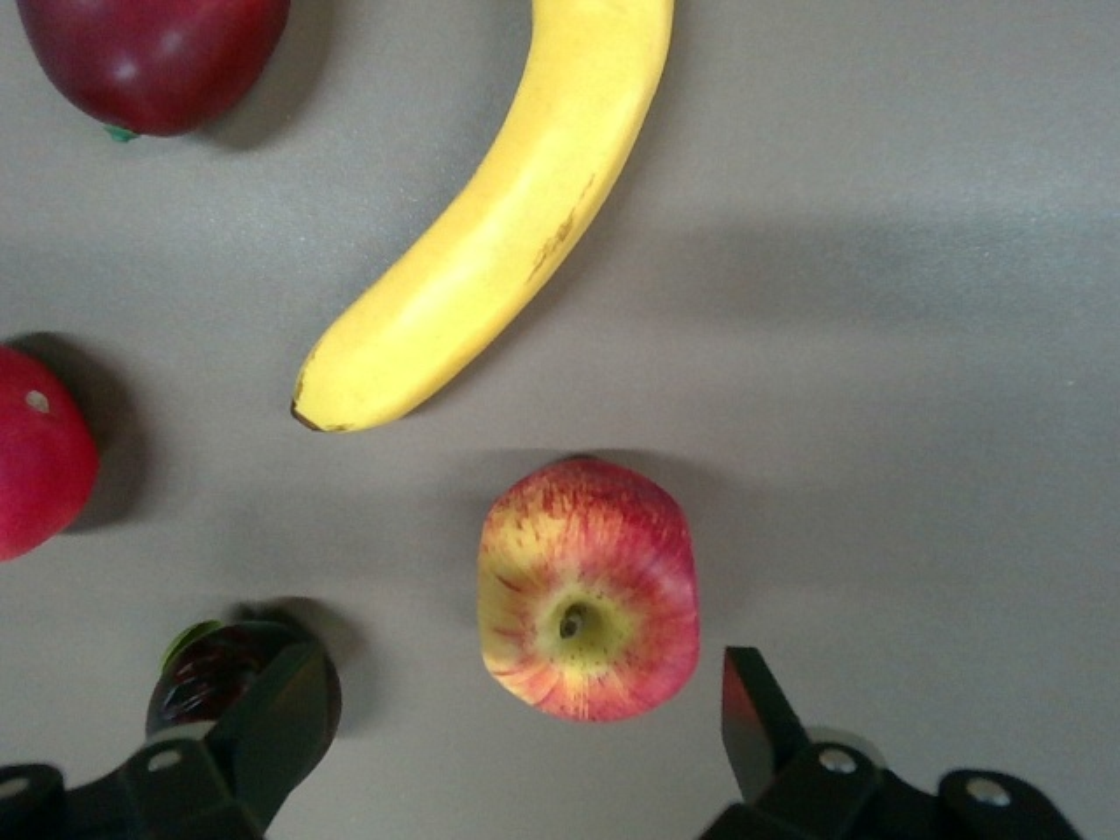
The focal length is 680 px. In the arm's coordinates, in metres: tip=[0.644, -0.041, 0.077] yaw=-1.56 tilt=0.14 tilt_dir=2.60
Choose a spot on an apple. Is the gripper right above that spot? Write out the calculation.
Apple: pixel (585, 587)
Spot straight below the gripper: (531, 646)
Offset right in the image ≈ 0.014 m
Offset up in the image ≈ 0.016 m
Image right, in the arm's axes = (cos(yaw), sin(yaw)) = (cos(-1.56), sin(-1.56)) = (0.011, -1.000)
Image up, in the arm's axes = (-sin(yaw), cos(yaw)) = (1.000, 0.011)
Move = offset right × image right + offset up × image up = 0.014 × (0.011, -1.000) + 0.016 × (1.000, 0.011) = (0.016, -0.014) m
Target = tip + move = (0.644, -0.041) + (0.016, -0.014) = (0.660, -0.055) m
Distance to move = √(0.016² + (-0.014)²) = 0.021 m
Lined up (within 0.02 m)? 0.021 ≥ 0.02, so no
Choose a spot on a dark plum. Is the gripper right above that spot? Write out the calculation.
Dark plum: pixel (209, 671)
Spot straight below the gripper: (531, 646)
Offset right in the image ≈ -0.109 m
Offset up in the image ≈ -0.026 m
Image right, in the arm's axes = (cos(yaw), sin(yaw)) = (cos(-1.56), sin(-1.56)) = (0.011, -1.000)
Image up, in the arm's axes = (-sin(yaw), cos(yaw)) = (1.000, 0.011)
Move = offset right × image right + offset up × image up = -0.109 × (0.011, -1.000) + (-0.026) × (1.000, 0.011) = (-0.027, 0.109) m
Target = tip + move = (0.644, -0.041) + (-0.027, 0.109) = (0.617, 0.068) m
Distance to move = √((-0.027)² + 0.109²) = 0.112 m
Lined up (within 0.02 m)? 0.112 ≥ 0.02, so no
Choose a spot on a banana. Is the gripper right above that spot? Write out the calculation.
Banana: pixel (508, 210)
Spot straight below the gripper: (531, 646)
Offset right in the image ≈ -0.006 m
Offset up in the image ≈ 0.114 m
Image right, in the arm's axes = (cos(yaw), sin(yaw)) = (cos(-1.56), sin(-1.56)) = (0.011, -1.000)
Image up, in the arm's axes = (-sin(yaw), cos(yaw)) = (1.000, 0.011)
Move = offset right × image right + offset up × image up = -0.006 × (0.011, -1.000) + 0.114 × (1.000, 0.011) = (0.114, 0.007) m
Target = tip + move = (0.644, -0.041) + (0.114, 0.007) = (0.758, -0.034) m
Distance to move = √(0.114² + 0.007²) = 0.114 m
Lined up (within 0.02 m)? 0.114 ≥ 0.02, so no
